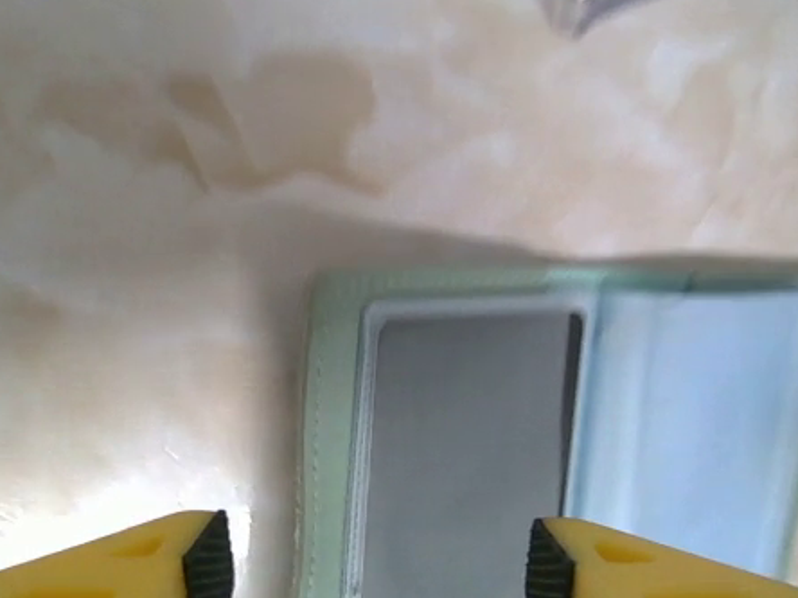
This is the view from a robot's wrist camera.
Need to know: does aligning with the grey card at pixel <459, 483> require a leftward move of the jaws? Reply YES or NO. NO.
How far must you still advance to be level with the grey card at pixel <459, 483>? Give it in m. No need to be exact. Something like 0.04 m.
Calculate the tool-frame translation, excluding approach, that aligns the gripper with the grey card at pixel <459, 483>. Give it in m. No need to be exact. The gripper should go 0.02 m to the right and 0.03 m down.
